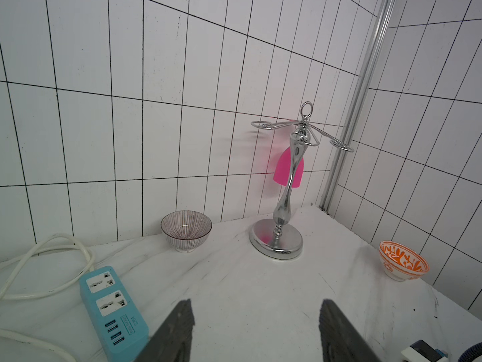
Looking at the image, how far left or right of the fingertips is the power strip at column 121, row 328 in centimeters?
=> Left 17.8 cm.
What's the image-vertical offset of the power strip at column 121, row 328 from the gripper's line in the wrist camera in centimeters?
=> Down 21.5 cm.
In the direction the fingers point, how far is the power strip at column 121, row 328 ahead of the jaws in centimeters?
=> About 12.7 cm.
